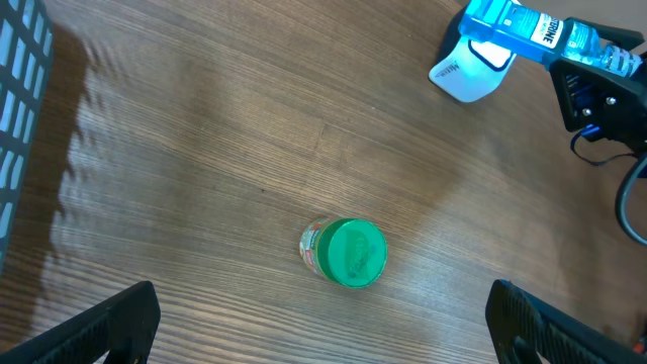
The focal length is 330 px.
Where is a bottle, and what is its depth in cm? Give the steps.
Location: (544, 38)
Edge pixels: (543, 63), (558, 19)
Apparent span = √((558 − 543)² + (63 − 19)²) = 46 px
Actual span ≈ 4.7 cm
Distance from the camera = focal length × actual span / apparent span = 330 × 4.7 / 46 = 33.7 cm
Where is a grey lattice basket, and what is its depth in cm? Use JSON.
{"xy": [25, 23], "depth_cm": 22.1}
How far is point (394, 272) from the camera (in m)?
0.427
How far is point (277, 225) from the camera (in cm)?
37.3
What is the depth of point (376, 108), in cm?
43.8
